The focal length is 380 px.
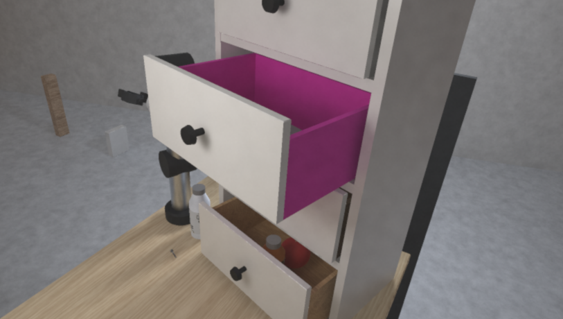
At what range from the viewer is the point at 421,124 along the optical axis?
2.018 ft

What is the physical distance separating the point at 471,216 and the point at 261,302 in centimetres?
219.2

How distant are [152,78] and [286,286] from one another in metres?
0.405

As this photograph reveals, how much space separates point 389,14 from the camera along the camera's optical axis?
0.445 meters

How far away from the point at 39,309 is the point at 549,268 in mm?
2433

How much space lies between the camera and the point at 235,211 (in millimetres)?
880

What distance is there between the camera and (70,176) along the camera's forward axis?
2.621 meters

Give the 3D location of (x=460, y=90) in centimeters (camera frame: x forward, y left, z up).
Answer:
(105.6, -49.2, 18.9)

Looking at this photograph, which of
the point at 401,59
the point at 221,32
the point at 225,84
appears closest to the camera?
the point at 401,59

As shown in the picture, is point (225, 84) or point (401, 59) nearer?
point (401, 59)

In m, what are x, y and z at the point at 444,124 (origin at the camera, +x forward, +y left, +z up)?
(1.115, -0.472, 0.101)

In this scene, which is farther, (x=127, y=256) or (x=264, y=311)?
(x=127, y=256)

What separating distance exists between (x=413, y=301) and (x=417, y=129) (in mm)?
1531

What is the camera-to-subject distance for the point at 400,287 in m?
1.439

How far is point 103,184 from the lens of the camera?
101.10 inches

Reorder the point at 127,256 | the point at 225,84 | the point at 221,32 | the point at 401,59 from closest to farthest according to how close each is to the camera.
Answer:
the point at 401,59
the point at 221,32
the point at 225,84
the point at 127,256

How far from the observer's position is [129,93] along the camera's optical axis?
1.012 metres

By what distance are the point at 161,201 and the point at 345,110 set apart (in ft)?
6.723

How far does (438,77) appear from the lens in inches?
23.11

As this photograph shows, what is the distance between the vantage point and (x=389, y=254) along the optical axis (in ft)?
2.527

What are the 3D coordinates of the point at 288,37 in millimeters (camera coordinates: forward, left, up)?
(553, -10, 175)

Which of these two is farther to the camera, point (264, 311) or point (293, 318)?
point (264, 311)

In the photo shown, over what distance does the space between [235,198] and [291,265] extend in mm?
192
